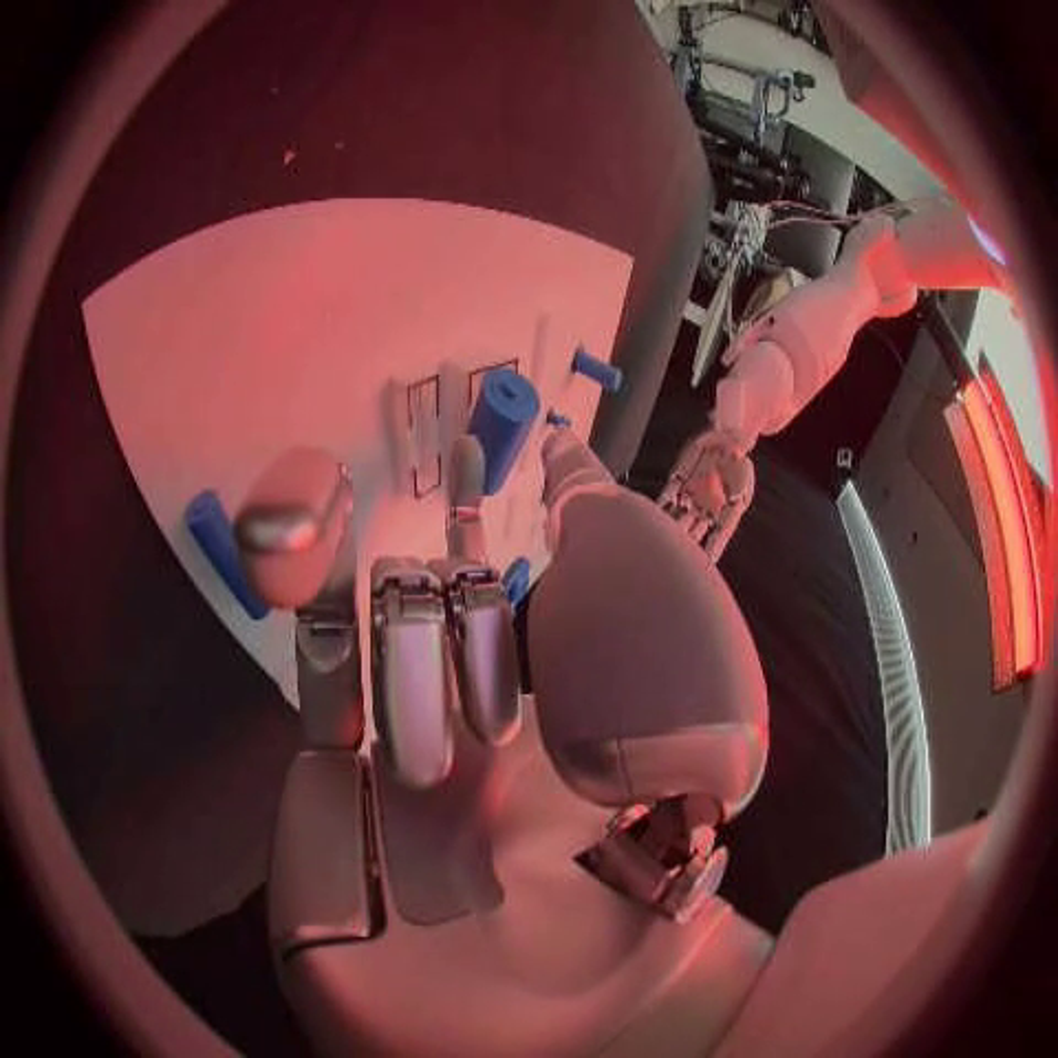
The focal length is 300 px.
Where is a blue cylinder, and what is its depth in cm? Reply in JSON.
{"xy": [501, 422], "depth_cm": 14.7}
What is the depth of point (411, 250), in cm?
10.3
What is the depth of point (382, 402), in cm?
12.9
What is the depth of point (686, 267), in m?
0.426
